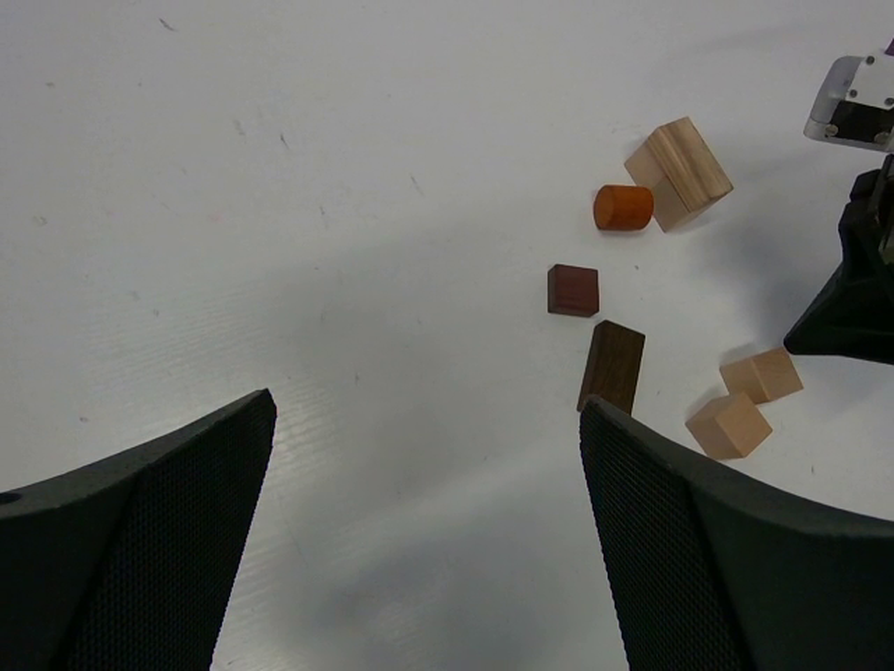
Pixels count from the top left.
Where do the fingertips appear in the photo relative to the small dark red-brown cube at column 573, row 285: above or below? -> Below
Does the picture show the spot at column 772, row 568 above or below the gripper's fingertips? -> Below
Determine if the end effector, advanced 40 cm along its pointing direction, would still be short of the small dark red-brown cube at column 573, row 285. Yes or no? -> No
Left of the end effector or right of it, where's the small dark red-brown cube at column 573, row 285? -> right
